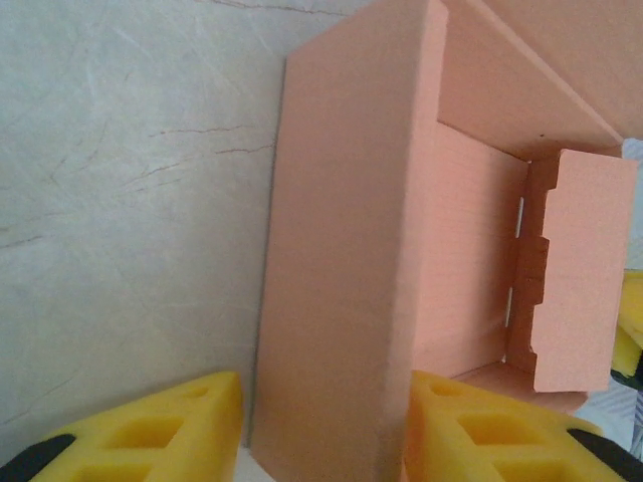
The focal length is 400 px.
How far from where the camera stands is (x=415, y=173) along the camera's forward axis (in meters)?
0.065

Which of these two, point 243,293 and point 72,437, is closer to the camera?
point 72,437

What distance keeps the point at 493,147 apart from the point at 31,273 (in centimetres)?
16.2

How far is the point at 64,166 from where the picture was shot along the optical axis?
0.067 metres

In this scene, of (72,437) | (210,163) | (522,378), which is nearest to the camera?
(72,437)

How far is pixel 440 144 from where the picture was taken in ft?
0.450

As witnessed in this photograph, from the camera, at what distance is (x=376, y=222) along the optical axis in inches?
2.69

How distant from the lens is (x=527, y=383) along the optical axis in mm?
164

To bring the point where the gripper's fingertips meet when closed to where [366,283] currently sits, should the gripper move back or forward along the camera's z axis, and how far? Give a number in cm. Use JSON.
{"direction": "back", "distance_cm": 2.3}

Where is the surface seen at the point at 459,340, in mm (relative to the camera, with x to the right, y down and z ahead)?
(60, 41, 163)

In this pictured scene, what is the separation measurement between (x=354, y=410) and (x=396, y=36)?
66 mm

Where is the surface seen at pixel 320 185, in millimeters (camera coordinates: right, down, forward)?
(1, -12, 80)

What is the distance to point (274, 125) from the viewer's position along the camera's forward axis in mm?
95

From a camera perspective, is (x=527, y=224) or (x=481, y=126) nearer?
(x=481, y=126)

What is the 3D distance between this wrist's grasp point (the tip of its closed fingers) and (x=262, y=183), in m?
0.051

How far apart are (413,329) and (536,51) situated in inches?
3.11

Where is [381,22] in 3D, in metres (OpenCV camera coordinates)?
(0.011, -0.039, 0.069)

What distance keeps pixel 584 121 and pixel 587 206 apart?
3.8 centimetres

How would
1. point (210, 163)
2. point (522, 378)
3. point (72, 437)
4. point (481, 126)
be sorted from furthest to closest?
point (522, 378) → point (481, 126) → point (210, 163) → point (72, 437)

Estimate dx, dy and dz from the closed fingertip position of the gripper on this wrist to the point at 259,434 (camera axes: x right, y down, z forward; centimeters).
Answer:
(-1.4, 1.1, 0.2)

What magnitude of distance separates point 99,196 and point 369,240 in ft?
0.162

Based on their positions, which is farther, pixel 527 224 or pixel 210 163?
pixel 527 224

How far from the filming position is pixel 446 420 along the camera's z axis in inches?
2.62

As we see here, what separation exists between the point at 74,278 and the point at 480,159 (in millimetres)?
146

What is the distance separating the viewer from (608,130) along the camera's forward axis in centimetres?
14.6

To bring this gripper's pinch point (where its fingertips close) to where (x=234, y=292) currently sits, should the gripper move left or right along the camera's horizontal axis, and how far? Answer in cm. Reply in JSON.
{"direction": "left", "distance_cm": 2.0}

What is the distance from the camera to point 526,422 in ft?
0.215
